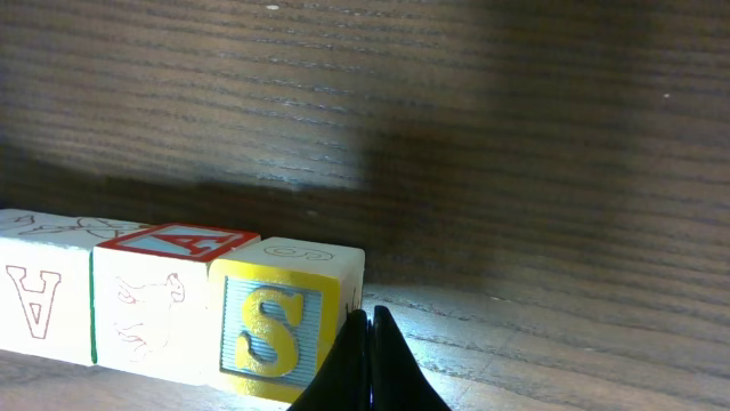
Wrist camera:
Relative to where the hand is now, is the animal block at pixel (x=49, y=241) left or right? Left.
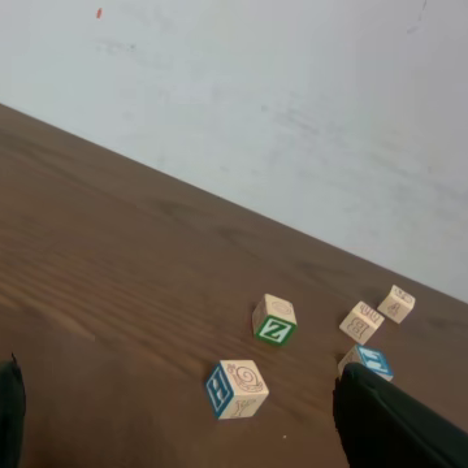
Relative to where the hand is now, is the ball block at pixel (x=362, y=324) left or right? Right.
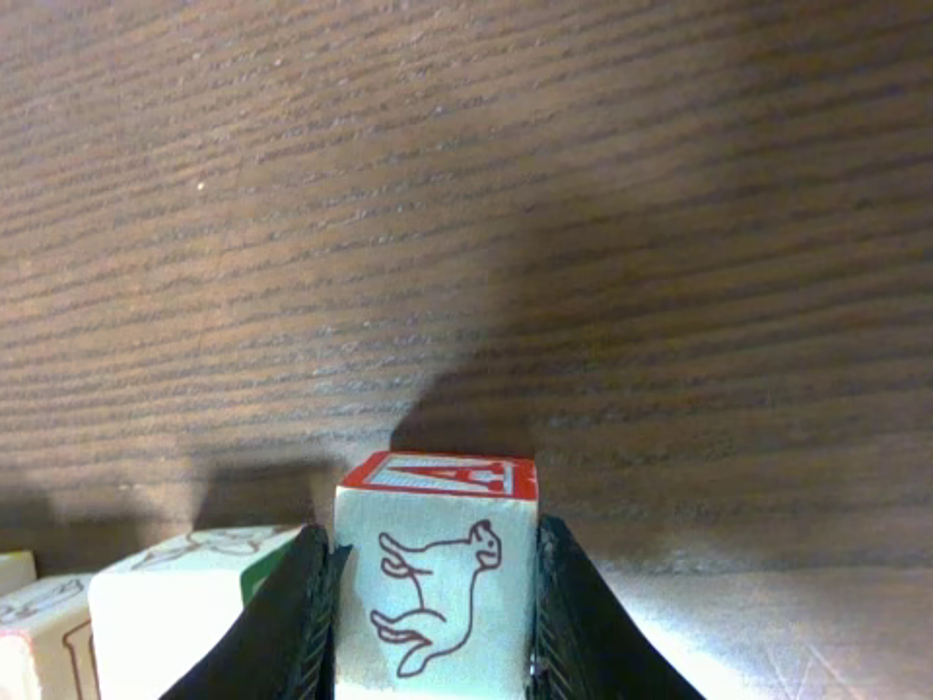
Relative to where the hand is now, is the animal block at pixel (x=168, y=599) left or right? Left.
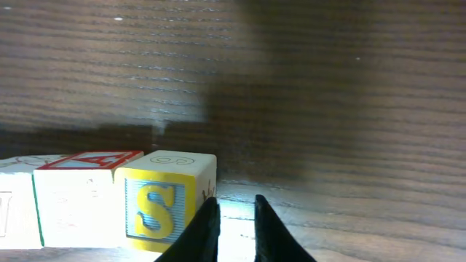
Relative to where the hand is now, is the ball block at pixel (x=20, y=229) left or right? Left.
